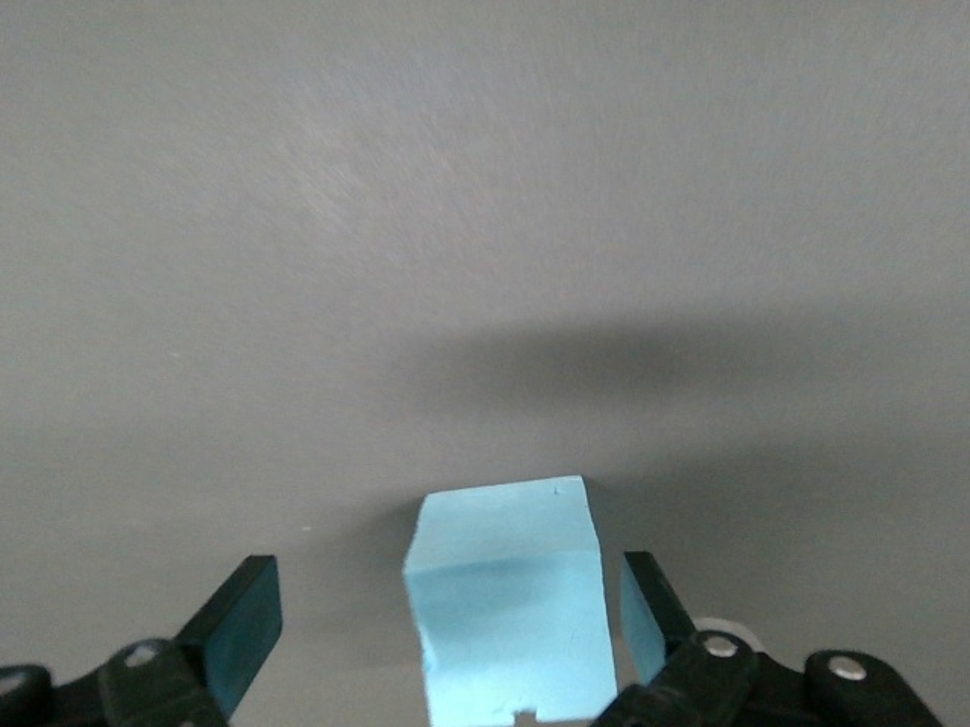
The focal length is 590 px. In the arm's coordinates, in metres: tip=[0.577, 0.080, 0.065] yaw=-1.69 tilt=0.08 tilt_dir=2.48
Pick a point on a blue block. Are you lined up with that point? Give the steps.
Blue block: at (510, 606)
Spot straight below the gripper: (455, 577)
Gap right in the picture: about 0.016 m
Gap up in the picture: about -0.009 m
Picture right, in the arm's axes = (cos(yaw), sin(yaw)) = (cos(-1.69), sin(-1.69)) = (-0.119, -0.993)
Picture up, in the arm's axes = (-sin(yaw), cos(yaw)) = (0.993, -0.119)
Move = gap right * picture right + gap up * picture up = 0.016 * (-0.119, -0.993) + (-0.009) * (0.993, -0.119) = (-0.011, -0.015) m
New position = tip + move = (0.577, 0.080) + (-0.011, -0.015) = (0.566, 0.065) m
Distance to move = sqrt((-0.011)^2 + (-0.015)^2) = 0.019 m
Lined up (within 0.02 m)? 0.019 < 0.02, so yes
